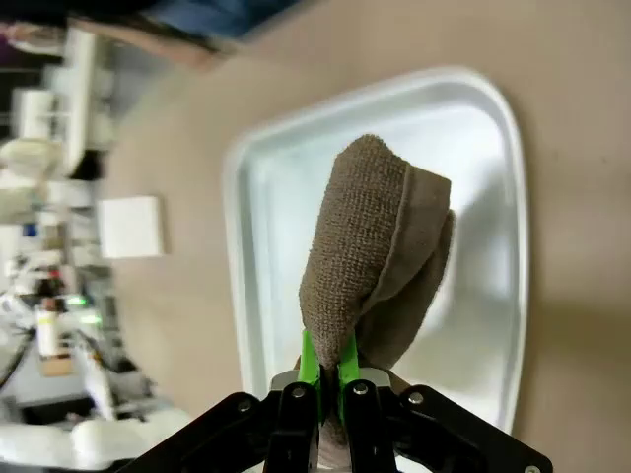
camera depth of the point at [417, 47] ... 9.4 inches.
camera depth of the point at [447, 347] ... 9.7 inches.
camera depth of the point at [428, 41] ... 9.1 inches.
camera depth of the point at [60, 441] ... 25.0 inches.
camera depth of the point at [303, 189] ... 13.5 inches.
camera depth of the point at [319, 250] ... 4.9 inches.
